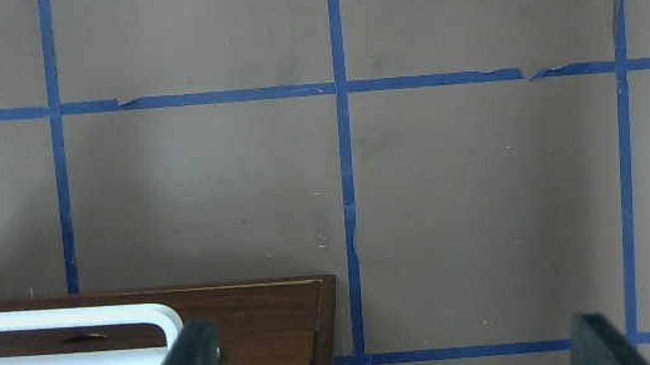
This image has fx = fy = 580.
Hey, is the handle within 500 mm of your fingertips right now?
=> Yes
